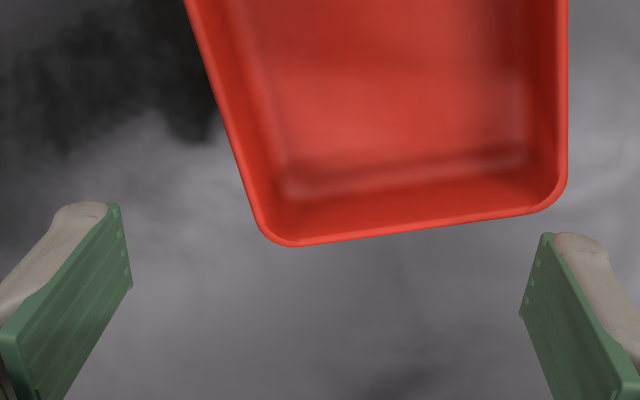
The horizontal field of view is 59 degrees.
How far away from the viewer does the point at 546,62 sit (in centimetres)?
13.0

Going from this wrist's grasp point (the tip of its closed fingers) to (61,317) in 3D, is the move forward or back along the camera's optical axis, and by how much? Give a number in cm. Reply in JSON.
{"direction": "back", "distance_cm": 2.7}

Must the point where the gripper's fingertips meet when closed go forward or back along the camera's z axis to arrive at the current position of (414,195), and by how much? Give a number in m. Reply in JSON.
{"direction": "forward", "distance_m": 0.023}

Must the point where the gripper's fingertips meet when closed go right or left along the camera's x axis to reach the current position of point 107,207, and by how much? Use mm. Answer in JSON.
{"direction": "left", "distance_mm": 50}

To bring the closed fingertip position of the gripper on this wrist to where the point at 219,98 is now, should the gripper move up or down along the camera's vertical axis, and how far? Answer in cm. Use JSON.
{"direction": "up", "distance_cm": 3.8}

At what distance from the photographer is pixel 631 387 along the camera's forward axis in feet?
0.29

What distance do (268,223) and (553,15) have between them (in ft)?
0.28

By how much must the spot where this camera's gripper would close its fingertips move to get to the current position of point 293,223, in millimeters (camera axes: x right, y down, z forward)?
(-9, -7, 23)

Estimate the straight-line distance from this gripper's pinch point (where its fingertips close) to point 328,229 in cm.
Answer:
1.8

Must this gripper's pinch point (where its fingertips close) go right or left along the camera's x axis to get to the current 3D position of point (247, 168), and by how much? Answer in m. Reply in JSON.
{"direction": "left", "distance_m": 0.020}

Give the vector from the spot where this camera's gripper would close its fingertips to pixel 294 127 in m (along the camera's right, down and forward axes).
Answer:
(-0.009, -0.034, 0.024)

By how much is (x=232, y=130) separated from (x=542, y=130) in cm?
7.8

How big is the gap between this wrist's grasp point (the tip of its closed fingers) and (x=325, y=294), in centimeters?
6.2

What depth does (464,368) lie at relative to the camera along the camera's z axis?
0.21m

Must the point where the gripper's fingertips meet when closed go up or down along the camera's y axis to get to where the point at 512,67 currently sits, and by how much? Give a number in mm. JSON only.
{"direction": "up", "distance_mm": 48}

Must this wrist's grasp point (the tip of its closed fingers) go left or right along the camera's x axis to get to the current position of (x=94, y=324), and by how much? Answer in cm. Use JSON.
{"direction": "left", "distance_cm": 5.1}

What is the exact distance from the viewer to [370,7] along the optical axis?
142 mm

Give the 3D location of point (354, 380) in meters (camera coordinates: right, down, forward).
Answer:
(0.013, 0.069, 0.215)

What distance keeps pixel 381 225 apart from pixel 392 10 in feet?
0.18

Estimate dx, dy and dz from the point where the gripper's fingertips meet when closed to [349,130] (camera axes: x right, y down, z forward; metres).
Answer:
(0.007, -0.033, 0.024)
